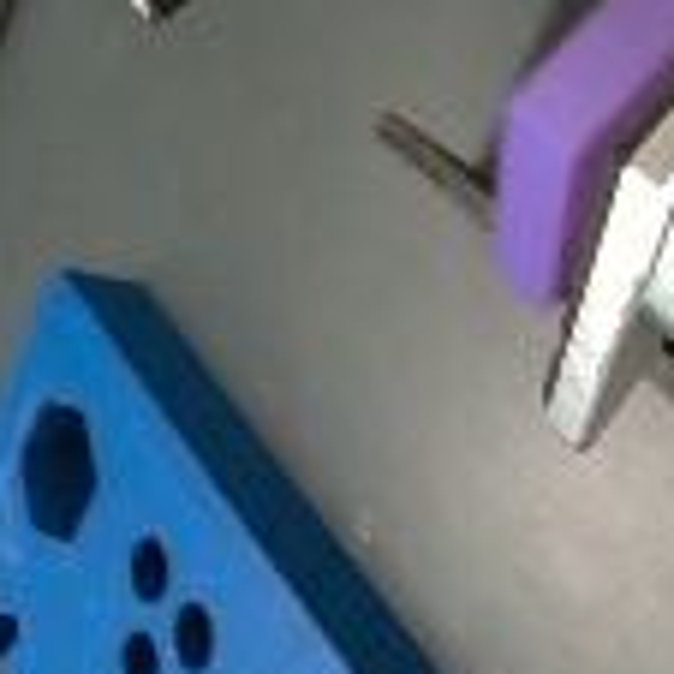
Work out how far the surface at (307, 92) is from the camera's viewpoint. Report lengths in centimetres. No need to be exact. 38 centimetres
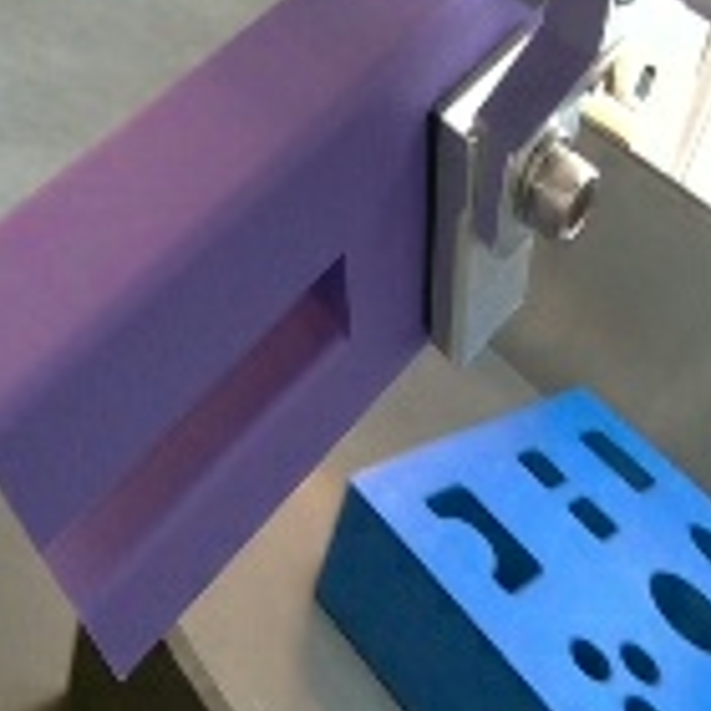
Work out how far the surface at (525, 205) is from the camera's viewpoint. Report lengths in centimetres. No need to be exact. 13 centimetres
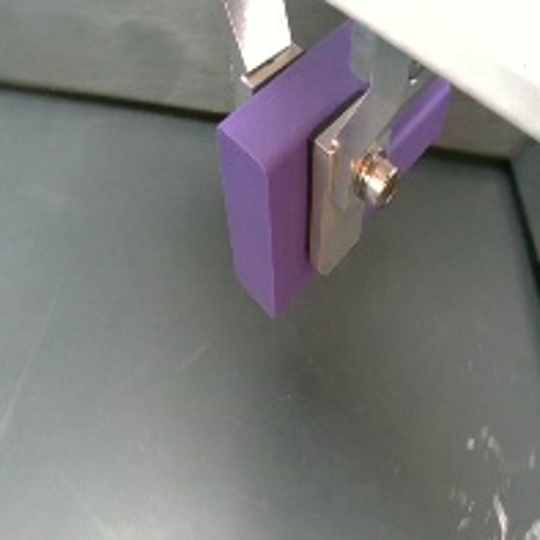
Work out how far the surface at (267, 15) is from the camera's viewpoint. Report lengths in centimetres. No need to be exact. 13 centimetres
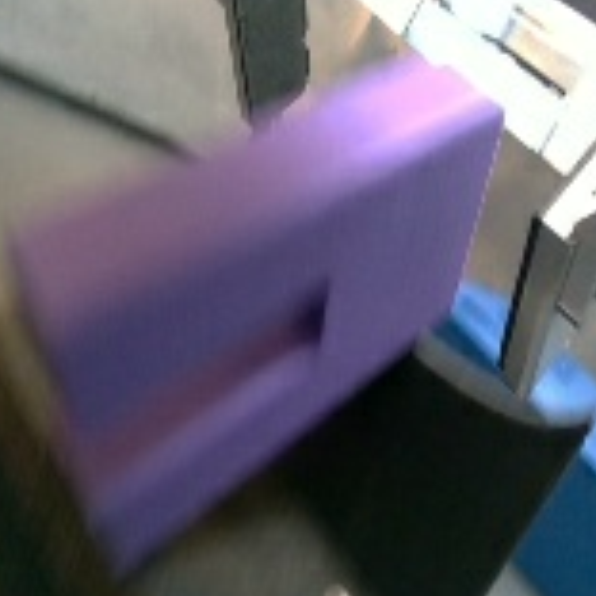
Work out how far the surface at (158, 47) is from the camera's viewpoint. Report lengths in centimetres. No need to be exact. 37 centimetres
